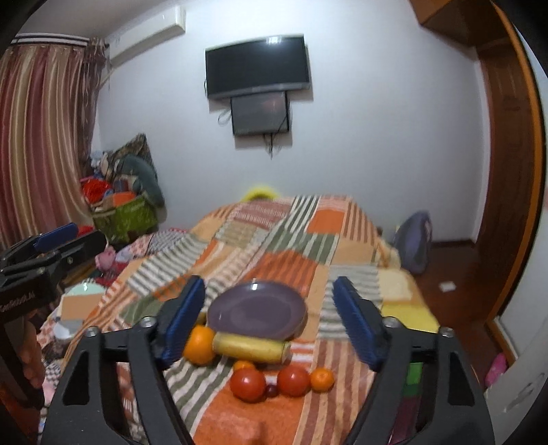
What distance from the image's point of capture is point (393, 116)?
118.1cm

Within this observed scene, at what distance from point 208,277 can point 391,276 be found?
475 mm

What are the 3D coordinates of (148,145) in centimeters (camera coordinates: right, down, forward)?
(-103.4, -70.8, 153.2)

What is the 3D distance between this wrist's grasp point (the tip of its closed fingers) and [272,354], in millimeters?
193

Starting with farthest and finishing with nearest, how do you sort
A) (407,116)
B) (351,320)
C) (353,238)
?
(407,116)
(353,238)
(351,320)

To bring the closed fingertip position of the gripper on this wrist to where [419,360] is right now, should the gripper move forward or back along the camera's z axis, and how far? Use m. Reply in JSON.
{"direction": "back", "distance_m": 0.069}

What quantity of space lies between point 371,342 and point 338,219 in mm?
704

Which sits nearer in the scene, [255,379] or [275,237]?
[255,379]

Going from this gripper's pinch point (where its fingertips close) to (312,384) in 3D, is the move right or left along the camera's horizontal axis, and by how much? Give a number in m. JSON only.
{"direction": "right", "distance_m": 0.060}

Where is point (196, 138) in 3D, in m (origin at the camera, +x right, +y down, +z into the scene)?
(-0.555, -0.685, 1.470)

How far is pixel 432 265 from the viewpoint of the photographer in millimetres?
1309

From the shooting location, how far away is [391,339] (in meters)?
0.065

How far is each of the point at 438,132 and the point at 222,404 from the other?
1.947m

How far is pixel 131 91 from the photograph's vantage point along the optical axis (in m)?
1.347

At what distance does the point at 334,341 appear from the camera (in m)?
0.310

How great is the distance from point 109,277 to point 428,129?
2.296m

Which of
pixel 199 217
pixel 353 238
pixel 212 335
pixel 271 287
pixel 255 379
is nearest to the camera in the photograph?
pixel 255 379

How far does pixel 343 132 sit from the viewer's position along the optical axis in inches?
51.38

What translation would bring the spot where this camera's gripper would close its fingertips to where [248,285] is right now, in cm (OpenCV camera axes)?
(-4.6, 9.6, 33.8)

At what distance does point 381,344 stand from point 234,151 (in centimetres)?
155.9

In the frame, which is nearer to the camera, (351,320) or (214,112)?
(351,320)

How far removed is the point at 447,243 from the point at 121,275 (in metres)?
2.321

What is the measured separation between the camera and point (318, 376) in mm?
234

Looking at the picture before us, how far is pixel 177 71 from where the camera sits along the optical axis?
1.259 metres

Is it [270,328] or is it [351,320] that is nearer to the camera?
[351,320]

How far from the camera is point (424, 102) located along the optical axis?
1070 mm

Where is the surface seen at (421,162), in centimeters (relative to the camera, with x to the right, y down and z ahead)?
(118.2, -50.0, 126.5)
